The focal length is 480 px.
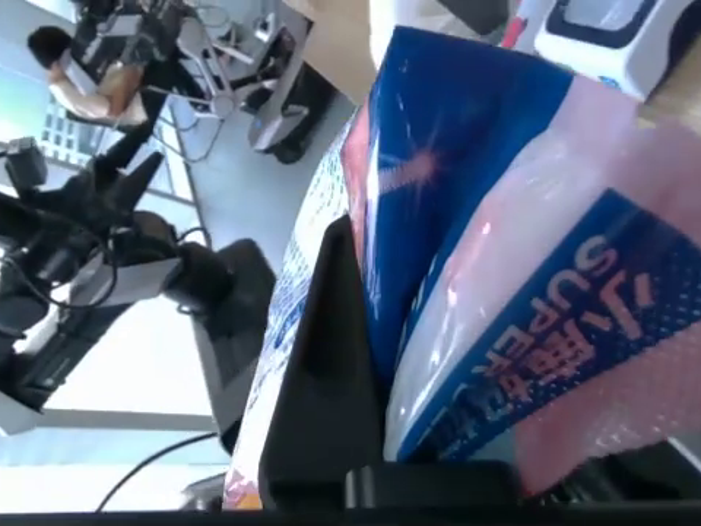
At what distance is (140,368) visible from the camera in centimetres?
215.4

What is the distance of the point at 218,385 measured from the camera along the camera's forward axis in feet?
2.012

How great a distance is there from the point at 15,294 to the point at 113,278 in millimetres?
121

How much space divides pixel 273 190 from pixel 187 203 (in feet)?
3.181

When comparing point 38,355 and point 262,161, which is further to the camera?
point 262,161

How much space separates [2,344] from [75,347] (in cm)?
8.9

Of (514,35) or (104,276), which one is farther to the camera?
(104,276)

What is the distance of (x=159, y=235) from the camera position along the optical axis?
60.3 cm

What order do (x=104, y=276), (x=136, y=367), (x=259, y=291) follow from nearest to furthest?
(x=104, y=276) < (x=259, y=291) < (x=136, y=367)

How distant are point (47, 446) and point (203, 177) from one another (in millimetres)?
1887

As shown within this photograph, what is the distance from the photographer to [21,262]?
531mm

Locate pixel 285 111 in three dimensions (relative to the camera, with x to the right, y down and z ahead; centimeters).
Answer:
(-27.3, -63.6, 200.0)

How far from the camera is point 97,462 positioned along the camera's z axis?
73.82 inches

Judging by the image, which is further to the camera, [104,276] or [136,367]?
[136,367]

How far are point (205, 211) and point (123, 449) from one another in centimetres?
150.8

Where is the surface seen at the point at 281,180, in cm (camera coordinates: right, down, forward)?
(-33.9, -40.5, 233.1)

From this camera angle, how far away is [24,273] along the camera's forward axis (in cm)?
53.7

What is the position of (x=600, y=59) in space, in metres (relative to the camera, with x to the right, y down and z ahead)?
(0.186, -0.152, 0.363)

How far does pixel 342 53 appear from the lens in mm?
755

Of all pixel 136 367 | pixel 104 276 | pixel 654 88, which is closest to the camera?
pixel 654 88

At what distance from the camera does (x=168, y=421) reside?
2.026 meters

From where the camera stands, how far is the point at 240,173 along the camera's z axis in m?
2.691

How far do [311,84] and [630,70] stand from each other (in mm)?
1795
